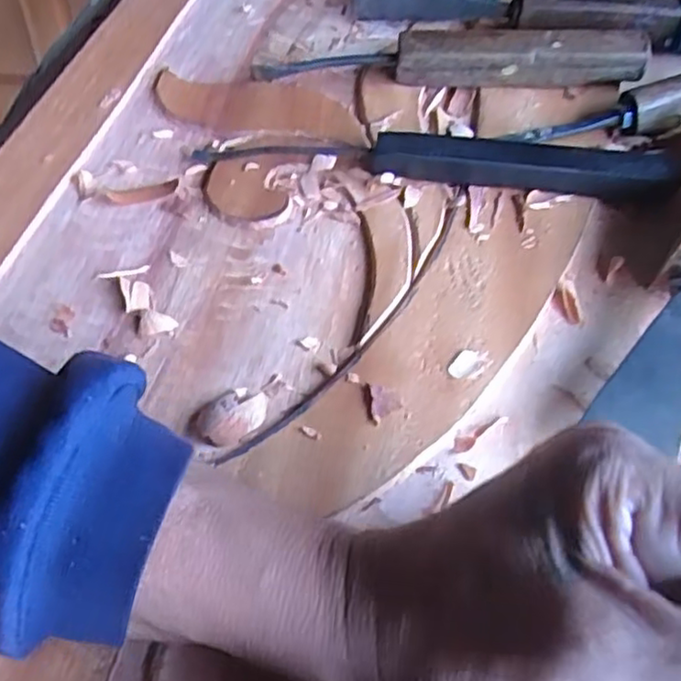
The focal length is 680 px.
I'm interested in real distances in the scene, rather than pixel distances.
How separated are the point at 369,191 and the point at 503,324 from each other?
0.332 feet

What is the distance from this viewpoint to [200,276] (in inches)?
12.70

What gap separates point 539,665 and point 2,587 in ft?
0.459

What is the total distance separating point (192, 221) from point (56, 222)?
6.9 cm

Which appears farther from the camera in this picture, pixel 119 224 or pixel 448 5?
pixel 448 5

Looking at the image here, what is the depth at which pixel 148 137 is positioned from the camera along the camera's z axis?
1.224ft

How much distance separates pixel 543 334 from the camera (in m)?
0.304

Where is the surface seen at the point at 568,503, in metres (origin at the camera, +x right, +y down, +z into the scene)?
(0.054, 0.039, 0.162)

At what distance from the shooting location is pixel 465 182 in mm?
346

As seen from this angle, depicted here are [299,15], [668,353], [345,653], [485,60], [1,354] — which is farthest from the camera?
[299,15]

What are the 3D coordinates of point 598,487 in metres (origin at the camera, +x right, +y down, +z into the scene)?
(0.061, 0.035, 0.160)

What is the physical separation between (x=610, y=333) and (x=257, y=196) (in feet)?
0.605

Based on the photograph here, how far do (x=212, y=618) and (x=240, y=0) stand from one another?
405mm

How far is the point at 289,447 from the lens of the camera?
27.0 centimetres

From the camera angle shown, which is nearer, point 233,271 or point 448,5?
point 233,271

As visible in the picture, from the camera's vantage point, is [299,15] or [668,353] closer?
[668,353]

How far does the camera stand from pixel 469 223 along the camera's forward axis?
336 millimetres

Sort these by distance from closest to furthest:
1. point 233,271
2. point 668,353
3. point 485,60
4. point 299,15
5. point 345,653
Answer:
point 345,653 → point 668,353 → point 233,271 → point 485,60 → point 299,15

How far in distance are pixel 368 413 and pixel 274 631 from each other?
0.111m

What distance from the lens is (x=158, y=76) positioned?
405 millimetres

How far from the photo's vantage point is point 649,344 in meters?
0.281

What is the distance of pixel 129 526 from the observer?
190mm

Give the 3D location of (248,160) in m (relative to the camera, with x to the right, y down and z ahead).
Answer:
(-0.048, -0.095, 0.357)
